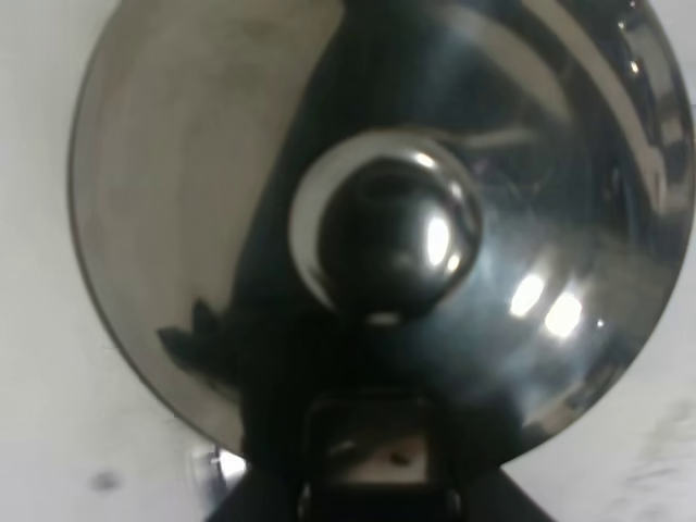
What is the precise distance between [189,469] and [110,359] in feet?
0.182

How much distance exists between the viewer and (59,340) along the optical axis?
0.278 metres

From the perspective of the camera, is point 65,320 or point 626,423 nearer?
point 626,423

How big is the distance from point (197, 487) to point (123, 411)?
0.044 meters

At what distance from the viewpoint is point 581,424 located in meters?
0.231

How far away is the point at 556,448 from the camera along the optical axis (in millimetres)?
234

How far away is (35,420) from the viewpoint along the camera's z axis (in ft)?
0.937

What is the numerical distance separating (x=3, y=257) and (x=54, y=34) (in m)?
0.094

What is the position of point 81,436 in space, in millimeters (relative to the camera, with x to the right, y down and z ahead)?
(-115, 72, 281)

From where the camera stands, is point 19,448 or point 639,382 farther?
point 19,448

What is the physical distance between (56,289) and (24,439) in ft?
0.228

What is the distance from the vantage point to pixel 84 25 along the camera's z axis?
0.848ft

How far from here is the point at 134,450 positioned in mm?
275

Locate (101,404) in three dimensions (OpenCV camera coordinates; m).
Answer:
(-0.105, 0.058, 0.276)

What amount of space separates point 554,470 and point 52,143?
0.229 meters

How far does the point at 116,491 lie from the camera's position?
280mm

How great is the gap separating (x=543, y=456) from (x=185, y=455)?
0.457 ft

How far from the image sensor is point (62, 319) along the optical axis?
0.906 ft

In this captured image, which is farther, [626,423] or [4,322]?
[4,322]

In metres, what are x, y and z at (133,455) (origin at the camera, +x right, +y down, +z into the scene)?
(-0.091, 0.079, 0.276)

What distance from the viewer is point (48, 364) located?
0.281 meters
